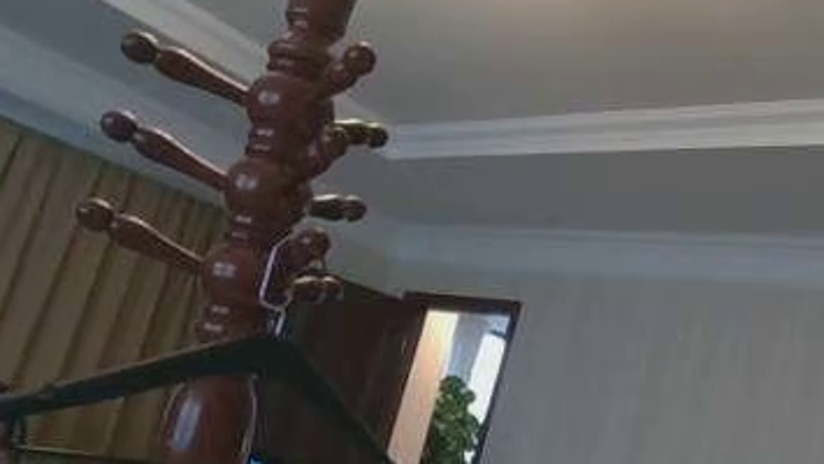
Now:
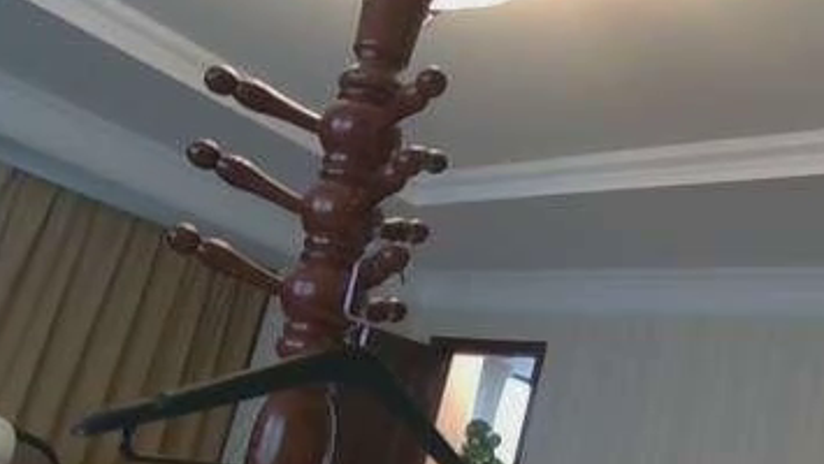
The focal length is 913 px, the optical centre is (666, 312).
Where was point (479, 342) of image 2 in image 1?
[454, 298]
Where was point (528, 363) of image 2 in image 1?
[502, 320]
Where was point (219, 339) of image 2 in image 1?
[189, 287]
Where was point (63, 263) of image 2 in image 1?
[28, 205]
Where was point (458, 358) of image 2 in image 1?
[433, 313]
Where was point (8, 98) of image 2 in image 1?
out of view
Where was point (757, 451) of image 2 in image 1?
[727, 418]
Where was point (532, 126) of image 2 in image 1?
[509, 83]
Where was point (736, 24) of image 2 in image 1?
out of view
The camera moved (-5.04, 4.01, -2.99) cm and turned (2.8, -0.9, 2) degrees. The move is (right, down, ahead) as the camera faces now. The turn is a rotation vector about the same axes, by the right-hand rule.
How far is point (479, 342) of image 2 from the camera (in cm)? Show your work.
In image 1: (454, 298)
Lens distortion: small
With the camera's turn undone = (454, 298) rotated by (-2.8, 0.9, -2) degrees = (469, 350)
Shift in x = 469 - 479 = -10 px
Pixels from centre = 469 - 666 = -197 px
Depth = (focal length * move right - pixels from centre * move ahead) / shift = (913 * (-5.04) - (-197) * (-2.99)) / (-10) = (-4601.52 - 589.03) / (-10) = -5190.55 / (-10) = 519.1 cm
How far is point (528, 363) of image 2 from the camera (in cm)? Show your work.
In image 1: (502, 320)
Lens distortion: small
With the camera's turn undone = (502, 320) rotated by (-2.8, 0.9, -2) degrees = (518, 370)
Shift in x = 518 - 528 = -10 px
Pixels from centre = 518 - 666 = -148 px
Depth = (focal length * move right - pixels from centre * move ahead) / shift = (913 * (-5.04) - (-148) * (-2.99)) / (-10) = (-4601.52 - 442.52) / (-10) = -5044.04 / (-10) = 504.4 cm
